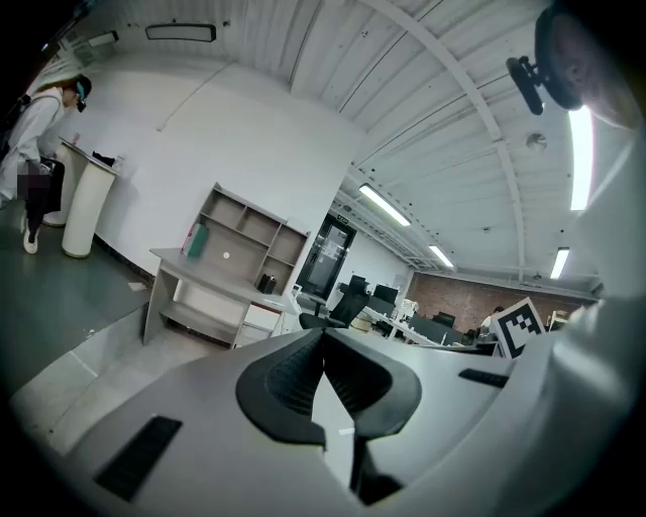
Input: Nearer to camera: point (312, 249), or point (383, 152)?
Output: point (383, 152)
Input: Looking at this photo, what's the depth of point (428, 341) (feet)?
Output: approx. 5.2 ft
Input: the depth at point (205, 192) (feet)?
Output: approx. 3.4 ft
Input: Less than 14 ft between the lens and point (402, 218)? Write 1 for yes and 0 for no.
Output: 1
Input: Checking: how far is point (337, 237) from my camera right now (feet)?
Output: approx. 15.3 ft
Input: If I'm looking through this camera, how far away is point (241, 173) (feet)?
Output: approx. 3.7 ft
Input: Please give distance of point (402, 218) from point (205, 192). (Unit: feet)
Output: approx. 9.2 ft
